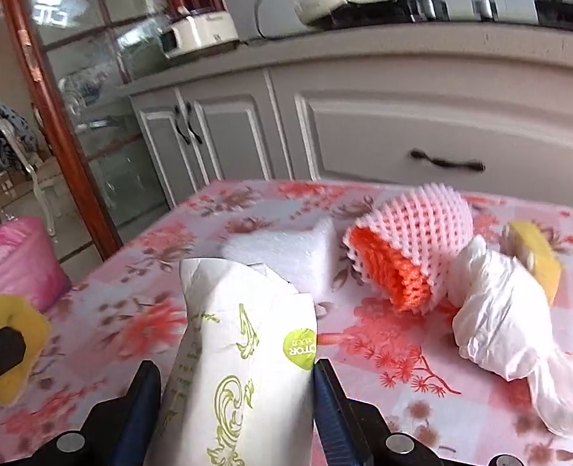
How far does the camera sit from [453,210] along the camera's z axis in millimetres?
291

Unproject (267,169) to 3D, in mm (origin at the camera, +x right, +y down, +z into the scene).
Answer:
(-44, -151, 903)

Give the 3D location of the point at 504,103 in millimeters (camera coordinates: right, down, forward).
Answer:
(300, -182, 435)

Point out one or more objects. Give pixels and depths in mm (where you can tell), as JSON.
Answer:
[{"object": "orange-and-pink foam fruit net", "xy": [408, 253]}, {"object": "wood-framed glass door", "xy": [85, 73]}, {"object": "white paper carton", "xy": [237, 413], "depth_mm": 93}, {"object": "crumpled white plastic bag", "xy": [508, 320], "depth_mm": 191}]

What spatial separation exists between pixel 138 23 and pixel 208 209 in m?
1.296

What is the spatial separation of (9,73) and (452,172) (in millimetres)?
5891

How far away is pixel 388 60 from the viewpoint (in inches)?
20.84

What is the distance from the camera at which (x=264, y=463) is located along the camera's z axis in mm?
92

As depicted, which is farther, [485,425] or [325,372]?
[485,425]

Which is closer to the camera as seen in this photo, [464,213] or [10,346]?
[10,346]

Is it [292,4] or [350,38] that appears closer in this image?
[350,38]

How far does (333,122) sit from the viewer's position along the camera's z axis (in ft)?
2.241

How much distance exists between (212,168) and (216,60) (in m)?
0.365

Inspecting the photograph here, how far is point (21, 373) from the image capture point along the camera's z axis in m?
0.148

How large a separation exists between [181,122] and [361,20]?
0.597 meters

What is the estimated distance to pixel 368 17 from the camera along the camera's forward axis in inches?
28.05

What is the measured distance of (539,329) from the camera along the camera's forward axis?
0.603 feet

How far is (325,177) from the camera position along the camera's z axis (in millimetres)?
774
